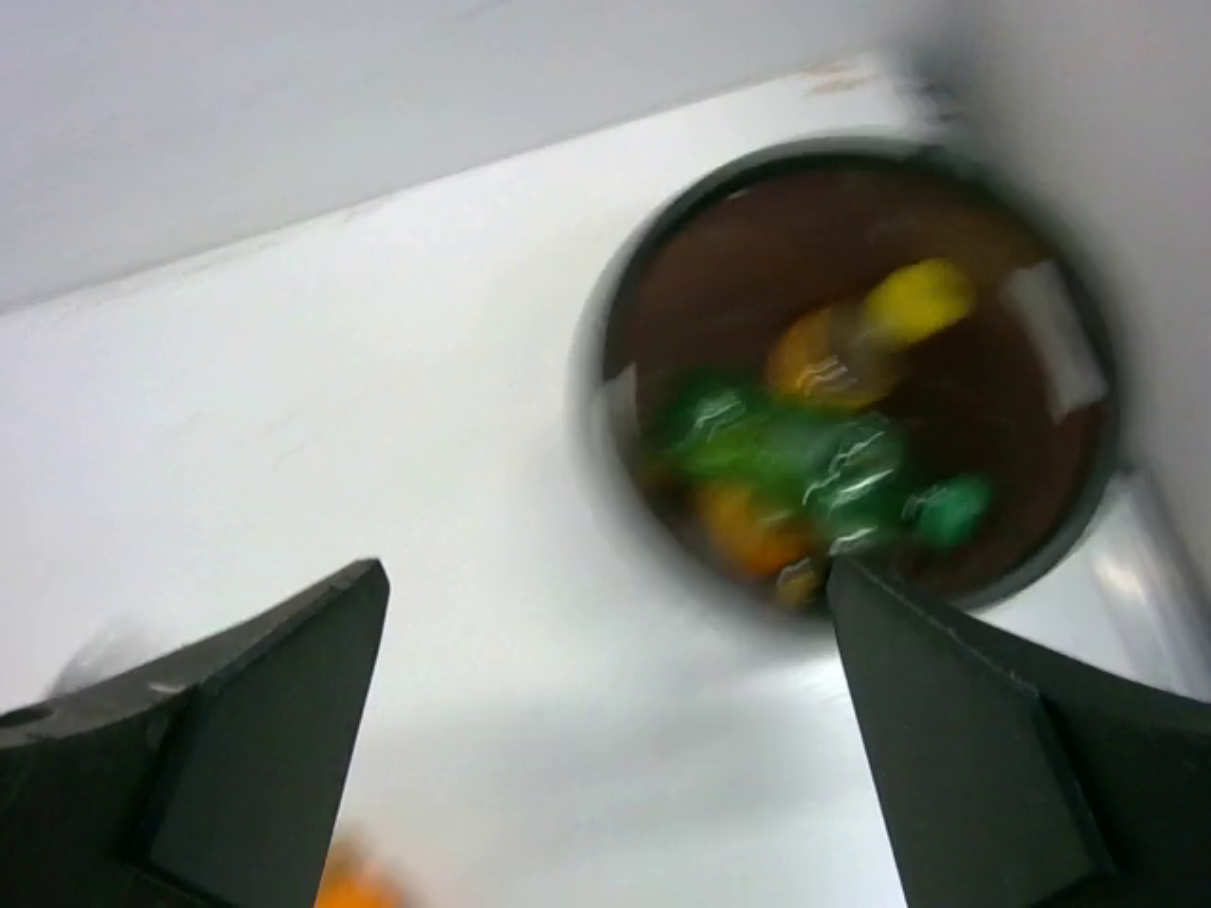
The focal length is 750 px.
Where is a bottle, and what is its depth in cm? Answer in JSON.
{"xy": [839, 354], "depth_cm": 37.3}
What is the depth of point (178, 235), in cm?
64.0
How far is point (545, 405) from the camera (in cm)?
55.9
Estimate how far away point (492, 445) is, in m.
0.557
